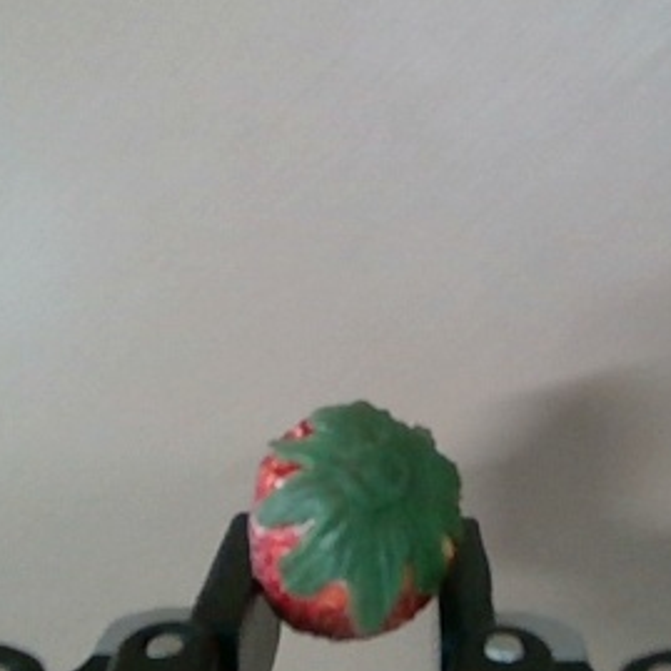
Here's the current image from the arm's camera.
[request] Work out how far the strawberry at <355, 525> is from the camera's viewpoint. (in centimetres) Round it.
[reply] 14 cm.
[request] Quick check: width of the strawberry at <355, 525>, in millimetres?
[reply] 30 mm.
